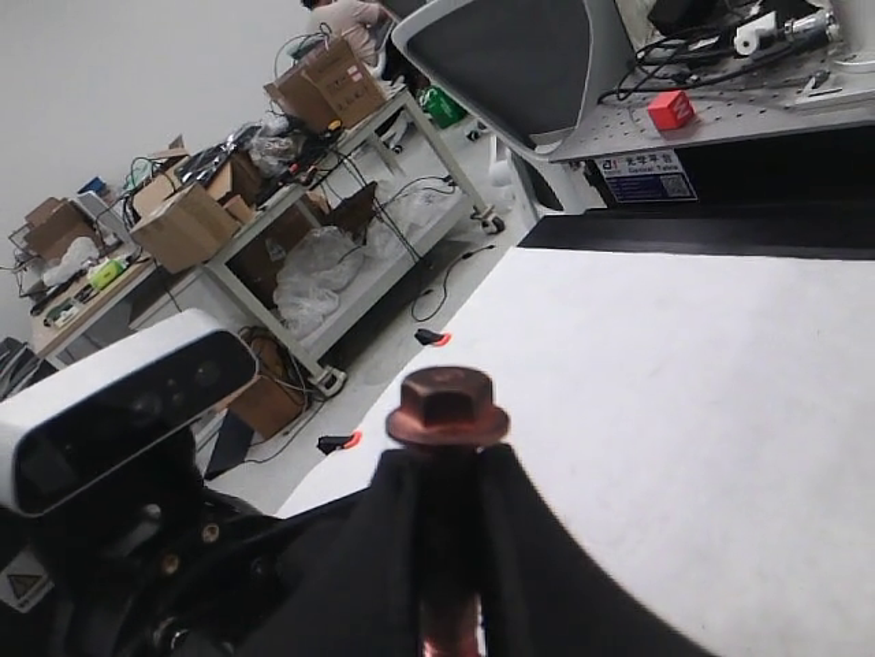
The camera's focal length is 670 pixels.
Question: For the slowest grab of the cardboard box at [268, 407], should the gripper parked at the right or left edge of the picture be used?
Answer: right

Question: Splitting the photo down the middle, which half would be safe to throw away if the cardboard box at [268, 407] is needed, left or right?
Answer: right

